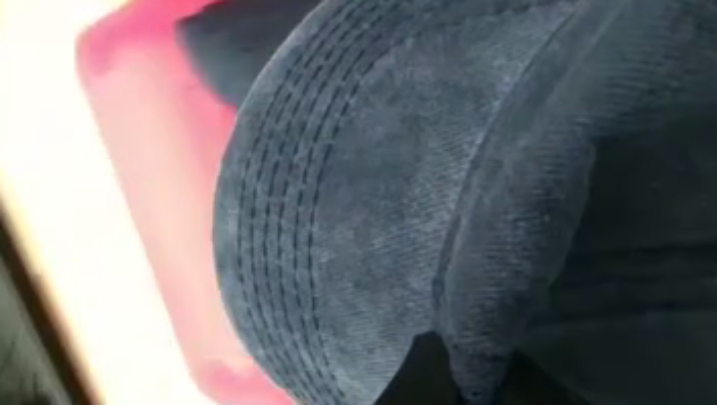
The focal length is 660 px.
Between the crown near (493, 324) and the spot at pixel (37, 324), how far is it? around 53cm
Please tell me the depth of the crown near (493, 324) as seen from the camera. around 9cm
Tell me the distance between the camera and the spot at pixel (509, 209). around 9cm
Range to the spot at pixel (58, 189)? around 46cm
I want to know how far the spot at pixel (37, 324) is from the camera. around 54cm
